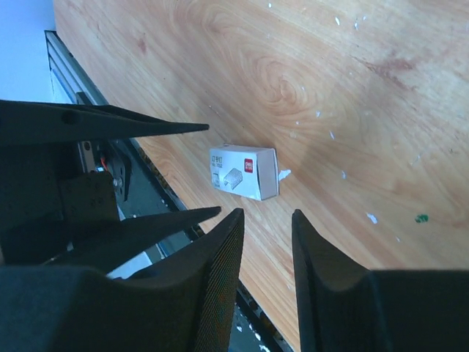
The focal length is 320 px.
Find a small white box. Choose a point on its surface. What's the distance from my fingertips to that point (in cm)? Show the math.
Where the fingertips would meet: pixel (267, 215), depth ≈ 14.9 cm
Small white box: pixel (242, 165), depth ≈ 19.8 cm
Forward = object depth - fingertip depth = 19.8 - 14.9 = 4.9 cm
Right of the fingertips ≈ -1.7 cm
Down from the fingertips ≈ -2.5 cm
Distance = √(forward² + right² + down²) = √(4.9² + (-1.7)² + (-2.5)²) = 5.8 cm
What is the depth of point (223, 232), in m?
0.110
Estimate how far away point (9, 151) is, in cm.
15.4
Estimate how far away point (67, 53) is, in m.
0.541
